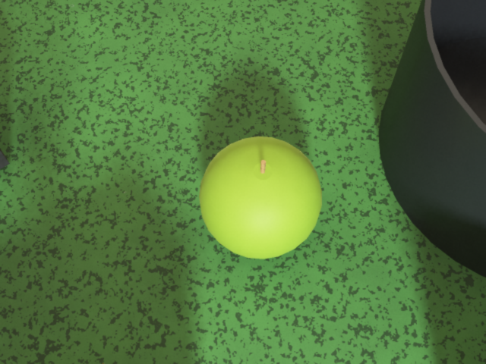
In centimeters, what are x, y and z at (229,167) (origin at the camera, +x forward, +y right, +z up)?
(30.3, -0.7, 0.8)

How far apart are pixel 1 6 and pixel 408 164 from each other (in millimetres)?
320

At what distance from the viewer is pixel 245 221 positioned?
0.968 ft

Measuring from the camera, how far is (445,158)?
287mm

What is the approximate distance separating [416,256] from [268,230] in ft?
0.35

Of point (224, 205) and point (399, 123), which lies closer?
point (224, 205)

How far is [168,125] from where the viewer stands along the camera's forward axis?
1.263ft

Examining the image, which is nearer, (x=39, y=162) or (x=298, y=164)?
(x=298, y=164)

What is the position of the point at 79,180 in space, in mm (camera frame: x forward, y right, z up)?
(366, -105, 1)

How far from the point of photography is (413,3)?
436 millimetres

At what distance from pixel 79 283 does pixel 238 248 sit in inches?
3.95

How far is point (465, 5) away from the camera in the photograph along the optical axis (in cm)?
37.8

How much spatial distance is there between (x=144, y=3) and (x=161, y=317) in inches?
9.45

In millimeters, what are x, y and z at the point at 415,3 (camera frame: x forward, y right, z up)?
(436, 132, 137)

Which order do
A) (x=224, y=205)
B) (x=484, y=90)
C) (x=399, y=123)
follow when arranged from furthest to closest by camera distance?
(x=484, y=90), (x=399, y=123), (x=224, y=205)

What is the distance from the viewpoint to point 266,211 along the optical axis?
29.3 centimetres

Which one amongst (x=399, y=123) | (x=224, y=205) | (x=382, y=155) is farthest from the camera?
(x=382, y=155)

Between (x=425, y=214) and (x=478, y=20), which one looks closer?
(x=425, y=214)

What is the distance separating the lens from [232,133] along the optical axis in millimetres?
383

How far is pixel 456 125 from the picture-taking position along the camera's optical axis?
266 millimetres

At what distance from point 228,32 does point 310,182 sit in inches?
6.55

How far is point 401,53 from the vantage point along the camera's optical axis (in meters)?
0.41

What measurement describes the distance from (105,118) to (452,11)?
0.24 metres
